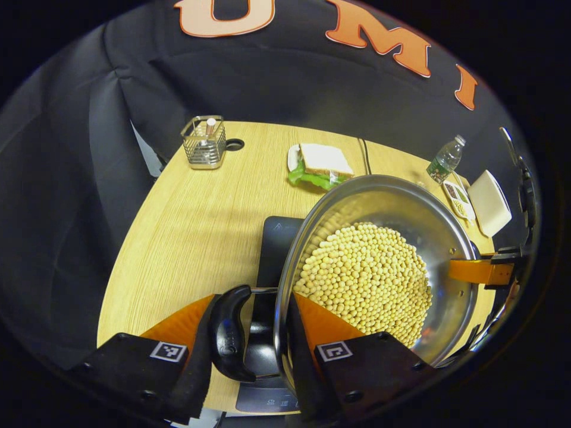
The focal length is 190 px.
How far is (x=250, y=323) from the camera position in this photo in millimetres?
192

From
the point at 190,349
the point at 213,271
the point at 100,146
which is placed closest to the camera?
the point at 190,349

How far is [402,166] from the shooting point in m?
0.51

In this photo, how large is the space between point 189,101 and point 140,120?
0.24 meters

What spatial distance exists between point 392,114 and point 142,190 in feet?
3.23

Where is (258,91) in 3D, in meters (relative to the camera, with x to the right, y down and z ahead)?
(-0.059, -0.421, 0.460)

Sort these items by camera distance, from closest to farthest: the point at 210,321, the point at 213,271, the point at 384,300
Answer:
the point at 210,321 → the point at 384,300 → the point at 213,271

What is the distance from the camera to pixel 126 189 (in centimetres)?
53.8

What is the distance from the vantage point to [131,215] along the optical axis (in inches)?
22.94

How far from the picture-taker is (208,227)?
0.998ft

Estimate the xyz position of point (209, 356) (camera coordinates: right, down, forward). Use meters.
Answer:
(-0.031, 0.077, 0.060)

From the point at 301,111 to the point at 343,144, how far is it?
0.17m

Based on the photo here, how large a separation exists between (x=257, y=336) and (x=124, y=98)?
844mm

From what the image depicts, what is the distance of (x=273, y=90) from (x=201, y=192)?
0.41 meters

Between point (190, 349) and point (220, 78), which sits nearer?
point (190, 349)

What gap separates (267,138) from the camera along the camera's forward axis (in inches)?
19.27

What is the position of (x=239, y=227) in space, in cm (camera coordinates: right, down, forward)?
(-7.6, 2.6, 31.3)

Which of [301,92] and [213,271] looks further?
[301,92]

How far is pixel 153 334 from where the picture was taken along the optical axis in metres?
0.06

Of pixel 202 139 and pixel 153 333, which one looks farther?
pixel 202 139

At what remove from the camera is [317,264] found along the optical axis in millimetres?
191

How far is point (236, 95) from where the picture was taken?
0.48m

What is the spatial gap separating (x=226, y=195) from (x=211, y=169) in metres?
0.10
